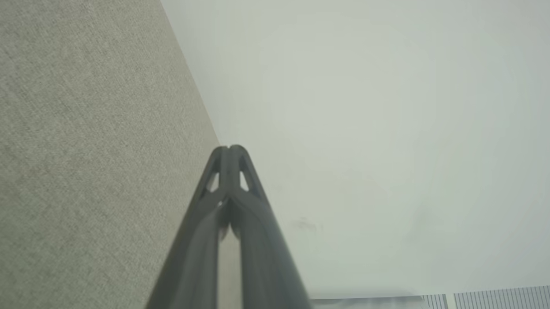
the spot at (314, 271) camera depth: 1.125 m.
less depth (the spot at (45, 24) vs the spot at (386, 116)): The spot at (45, 24).
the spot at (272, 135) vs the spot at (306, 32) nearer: The spot at (306, 32).
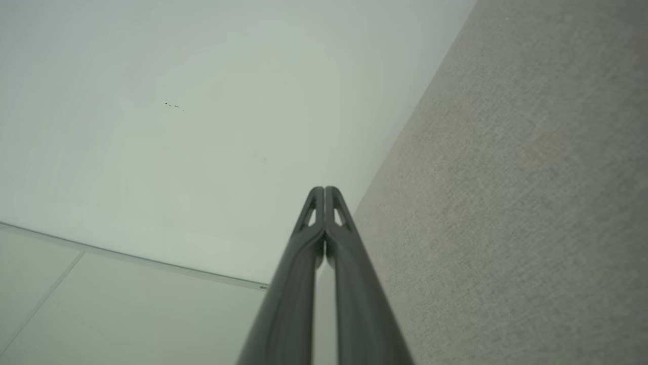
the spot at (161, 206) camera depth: 0.820 m.
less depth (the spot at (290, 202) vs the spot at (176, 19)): The spot at (176, 19).
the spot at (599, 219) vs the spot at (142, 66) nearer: The spot at (599, 219).
